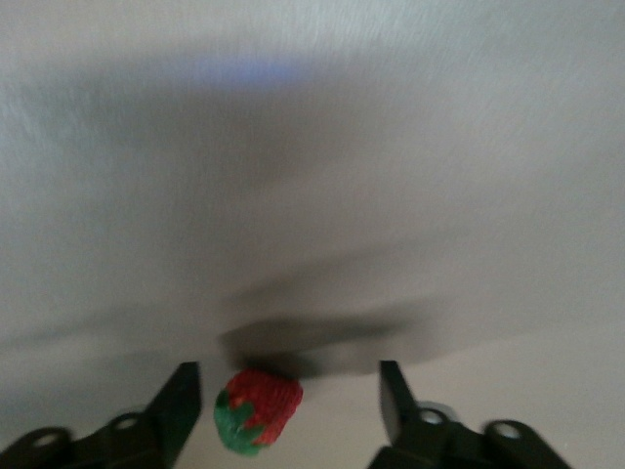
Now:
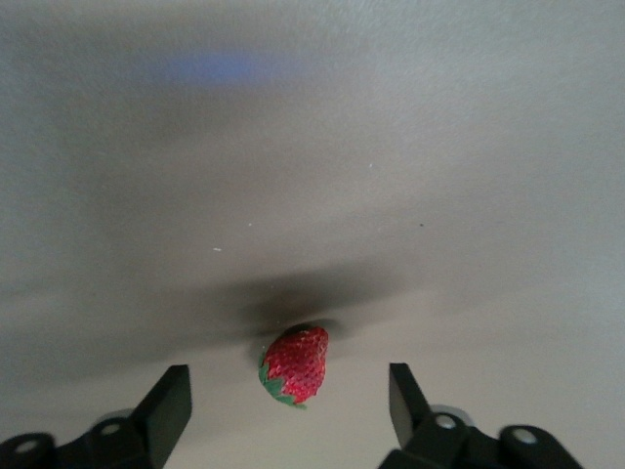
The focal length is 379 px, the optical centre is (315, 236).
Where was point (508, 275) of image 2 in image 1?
[377, 444]
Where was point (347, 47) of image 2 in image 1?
[153, 291]
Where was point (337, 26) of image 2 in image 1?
[140, 279]
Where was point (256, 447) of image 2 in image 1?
out of view
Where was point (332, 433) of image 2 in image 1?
out of view
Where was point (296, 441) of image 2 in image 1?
out of view
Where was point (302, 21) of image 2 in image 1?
[111, 278]
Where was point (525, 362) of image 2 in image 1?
out of view
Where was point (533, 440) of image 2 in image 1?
on the gripper
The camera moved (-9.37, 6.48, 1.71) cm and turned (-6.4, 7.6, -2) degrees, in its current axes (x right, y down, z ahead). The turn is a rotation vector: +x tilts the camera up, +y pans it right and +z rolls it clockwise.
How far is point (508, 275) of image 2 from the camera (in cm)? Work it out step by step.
Same point in image 1: (377, 444)
Lens distortion: small
Without the rotation = (377, 444) rotated by (6.4, -7.6, 2) degrees = (318, 391)
Disparity in x = 318 − 508 = -190 px
Pixels from centre = 318 − 315 = 3 px
Depth = (focal length × move right − pixels from centre × move ahead) ÷ disparity = (379 × (-9.37) − 3 × 1.71) ÷ (-190) = (-3551.23 − 5.13) ÷ (-190) = -3556.36 ÷ (-190) = 18.7 cm
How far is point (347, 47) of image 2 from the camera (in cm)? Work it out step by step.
Same point in image 1: (153, 291)
Lens distortion: small
Without the rotation = (153, 291) rotated by (6.4, -7.6, 2) degrees = (90, 244)
Disparity in x = 90 − 347 = -257 px
Pixels from centre = 90 − 315 = -225 px
Depth = (focal length × move right − pixels from centre × move ahead) ÷ disparity = (379 × (-9.37) − (-225) × 1.71) ÷ (-257) = (-3551.23 − (-384.75)) ÷ (-257) = -3166.48 ÷ (-257) = 12.3 cm
